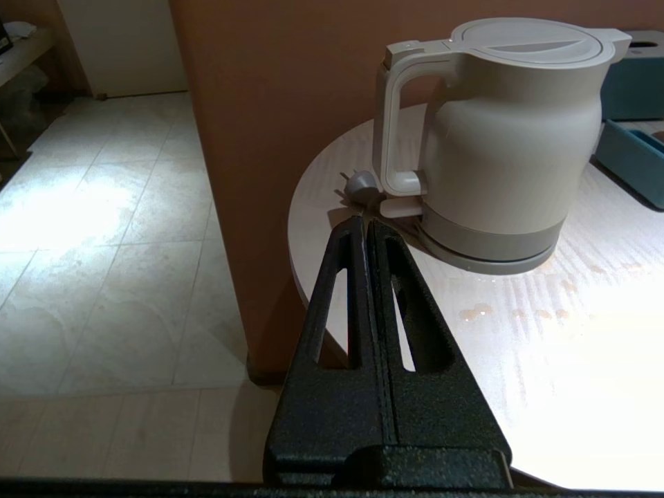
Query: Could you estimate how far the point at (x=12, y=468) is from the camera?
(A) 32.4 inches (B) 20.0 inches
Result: (A)
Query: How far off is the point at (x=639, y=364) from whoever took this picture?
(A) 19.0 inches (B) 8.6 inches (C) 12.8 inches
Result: (C)
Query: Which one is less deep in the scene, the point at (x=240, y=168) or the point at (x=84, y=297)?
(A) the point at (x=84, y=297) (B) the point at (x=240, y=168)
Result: (B)
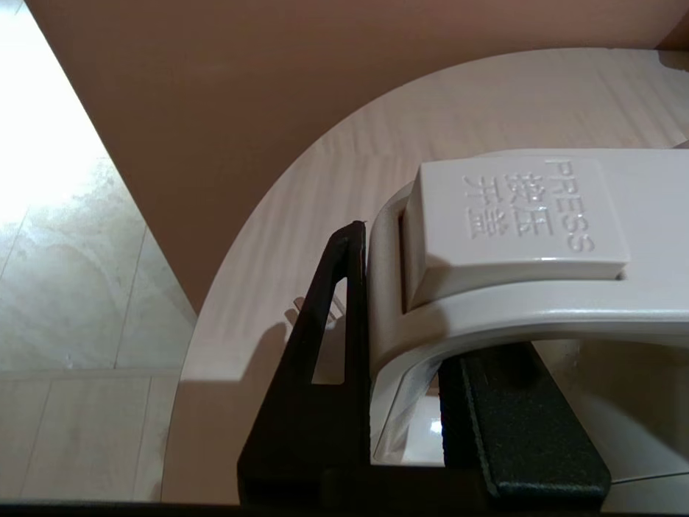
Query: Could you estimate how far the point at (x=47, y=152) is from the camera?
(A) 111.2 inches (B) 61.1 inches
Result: (B)
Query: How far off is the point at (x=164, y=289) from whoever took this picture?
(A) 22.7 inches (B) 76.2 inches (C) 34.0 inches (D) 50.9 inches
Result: (D)
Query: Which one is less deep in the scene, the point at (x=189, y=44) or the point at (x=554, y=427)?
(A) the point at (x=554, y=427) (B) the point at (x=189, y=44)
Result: (A)
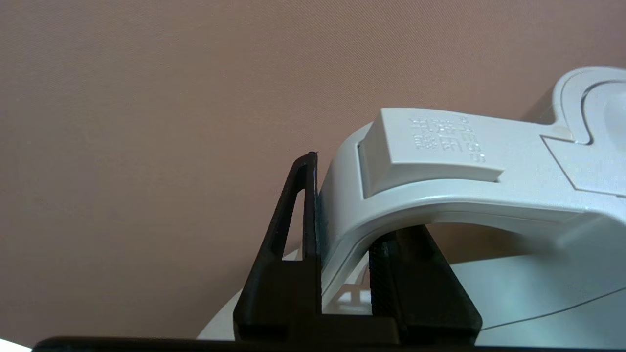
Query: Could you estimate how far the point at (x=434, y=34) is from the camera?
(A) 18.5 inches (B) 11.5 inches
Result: (B)
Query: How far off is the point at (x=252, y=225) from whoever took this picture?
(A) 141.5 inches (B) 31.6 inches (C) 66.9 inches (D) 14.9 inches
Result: (D)
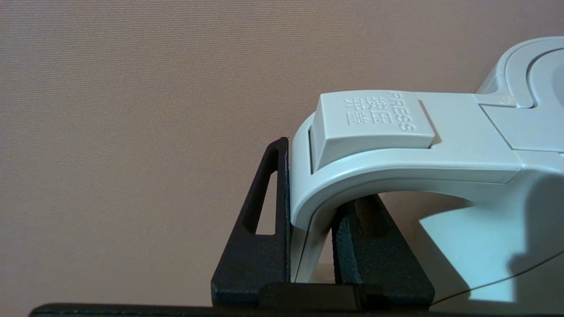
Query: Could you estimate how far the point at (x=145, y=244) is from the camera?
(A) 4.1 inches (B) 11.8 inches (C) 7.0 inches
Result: (B)
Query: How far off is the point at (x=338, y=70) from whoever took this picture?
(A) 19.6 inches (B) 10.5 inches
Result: (B)
